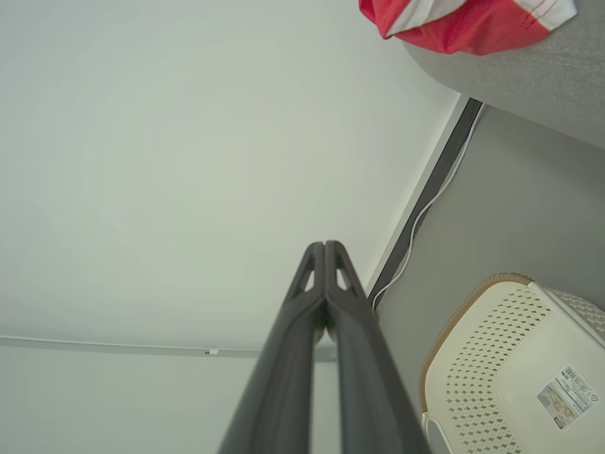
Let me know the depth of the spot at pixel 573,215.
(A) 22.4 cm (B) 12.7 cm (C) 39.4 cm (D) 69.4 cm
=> (C)
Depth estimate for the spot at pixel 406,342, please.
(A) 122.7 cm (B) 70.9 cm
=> (B)
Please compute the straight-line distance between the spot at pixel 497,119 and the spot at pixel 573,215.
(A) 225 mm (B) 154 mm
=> (A)
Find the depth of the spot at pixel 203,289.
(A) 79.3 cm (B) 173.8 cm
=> (A)
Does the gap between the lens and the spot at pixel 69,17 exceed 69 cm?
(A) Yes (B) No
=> (B)
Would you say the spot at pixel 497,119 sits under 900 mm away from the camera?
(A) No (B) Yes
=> (B)
